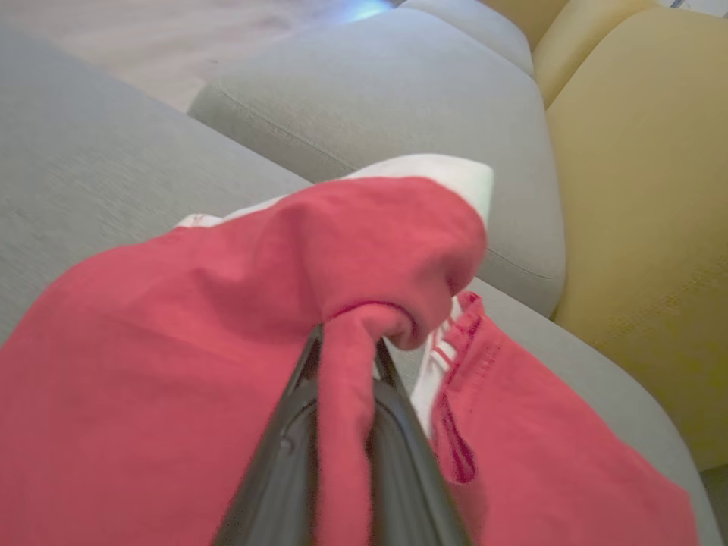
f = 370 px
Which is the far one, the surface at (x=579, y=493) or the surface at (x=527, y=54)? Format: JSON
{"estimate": "surface at (x=527, y=54)"}
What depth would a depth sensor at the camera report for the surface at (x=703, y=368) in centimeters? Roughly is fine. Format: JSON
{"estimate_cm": 42}
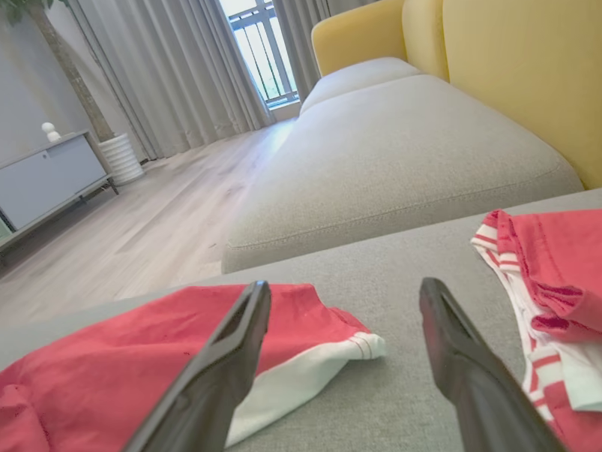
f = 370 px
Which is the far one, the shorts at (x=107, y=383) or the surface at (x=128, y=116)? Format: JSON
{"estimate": "surface at (x=128, y=116)"}
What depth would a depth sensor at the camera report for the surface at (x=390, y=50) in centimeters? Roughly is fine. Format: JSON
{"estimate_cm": 246}
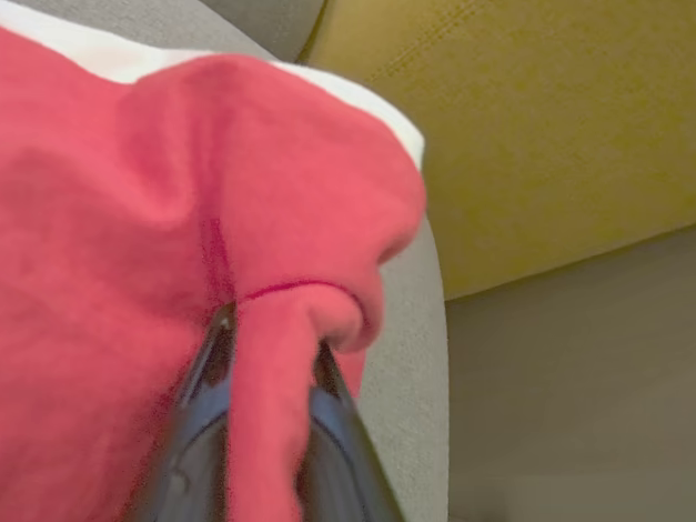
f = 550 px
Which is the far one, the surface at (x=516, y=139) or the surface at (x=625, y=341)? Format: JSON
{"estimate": "surface at (x=625, y=341)"}
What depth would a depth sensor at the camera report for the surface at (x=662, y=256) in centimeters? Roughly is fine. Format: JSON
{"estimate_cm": 49}
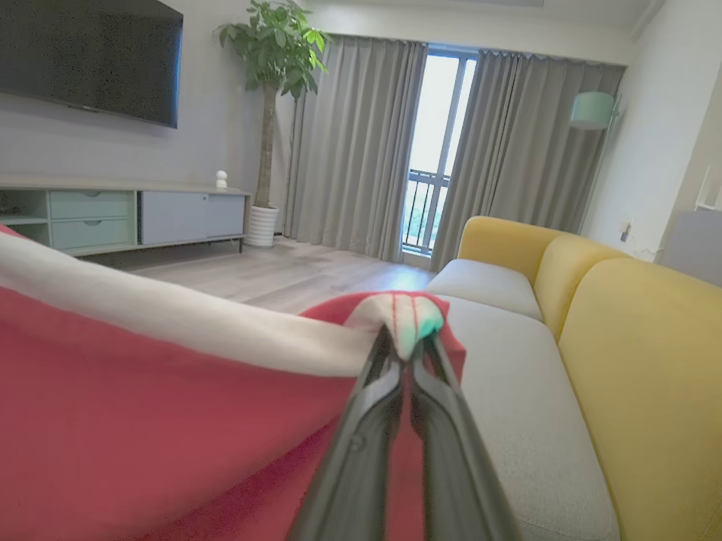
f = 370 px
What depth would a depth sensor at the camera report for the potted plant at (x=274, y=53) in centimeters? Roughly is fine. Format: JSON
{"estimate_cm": 308}
